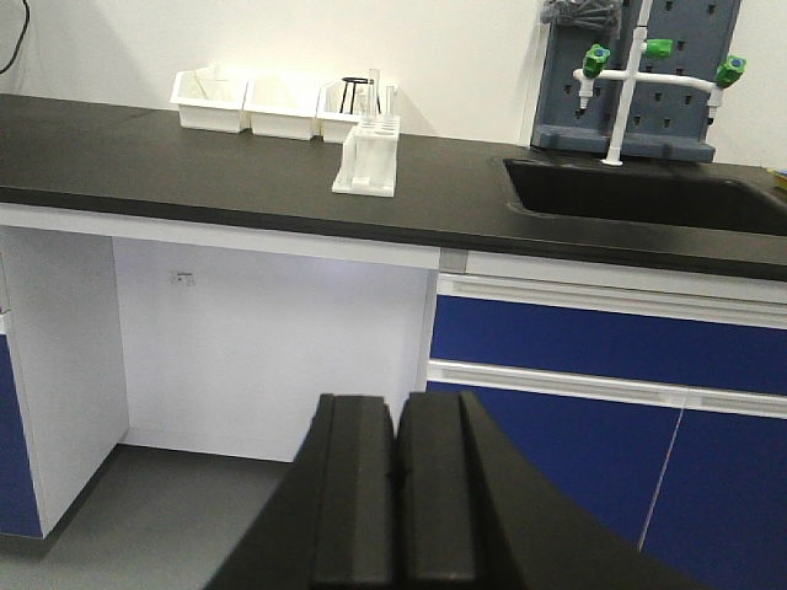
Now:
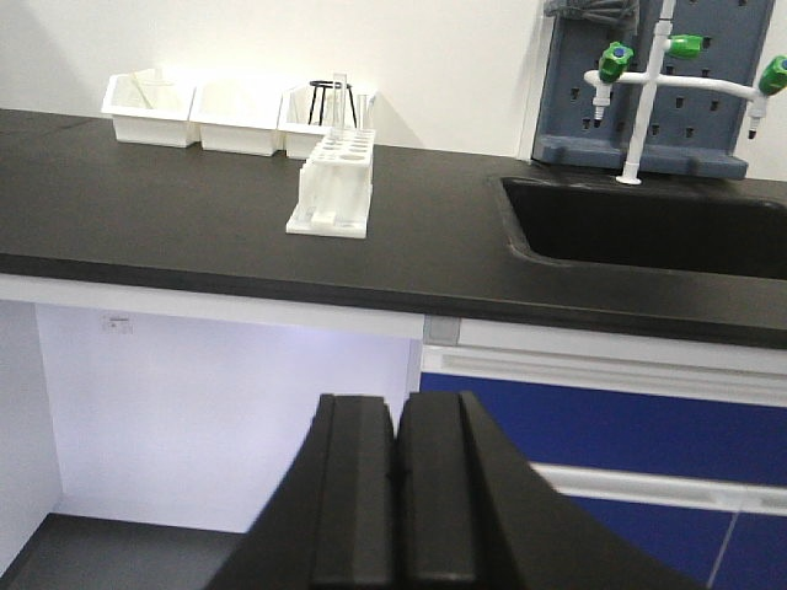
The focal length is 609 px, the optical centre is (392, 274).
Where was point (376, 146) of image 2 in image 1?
[400, 132]
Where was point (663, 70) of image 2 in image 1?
[641, 69]
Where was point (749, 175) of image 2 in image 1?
[716, 159]
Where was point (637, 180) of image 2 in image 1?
[619, 162]
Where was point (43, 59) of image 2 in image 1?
[113, 58]
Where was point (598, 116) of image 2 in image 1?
[582, 106]
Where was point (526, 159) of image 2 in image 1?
[526, 145]
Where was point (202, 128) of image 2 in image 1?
[252, 116]
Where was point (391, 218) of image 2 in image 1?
[413, 184]
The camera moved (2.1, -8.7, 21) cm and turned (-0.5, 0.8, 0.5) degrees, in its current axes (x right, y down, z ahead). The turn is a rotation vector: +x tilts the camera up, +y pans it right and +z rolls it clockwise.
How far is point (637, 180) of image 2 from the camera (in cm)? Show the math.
Match in image 1: (619, 162)
Lens distortion: small
Without the rotation = (619, 162) rotated by (0.5, -0.8, -0.5) degrees = (609, 155)
Disparity in x = 609 - 637 = -28 px
Pixels from centre = 609 - 392 = 217 px
Depth = (focal length · move right - pixels from centre · move ahead) / disparity = (609 · 2.1 - 217 · 21) / (-28) = (1278.9 - 4557) / (-28) = -3278.1 / (-28) = 117.1 cm
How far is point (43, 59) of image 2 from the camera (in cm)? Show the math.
Match in image 1: (113, 58)
Lens distortion: small
Without the rotation = (113, 58) rotated by (0.5, -0.8, -0.5) degrees = (100, 53)
Disparity in x = 100 - 43 = 57 px
Pixels from centre = 100 - 392 = -292 px
Depth = (focal length · move right - pixels from centre · move ahead) / disparity = (609 · 2.1 - (-292) · 21) / 57 = (1278.9 - (-6132)) / 57 = 7410.9 / 57 = 130.0 cm
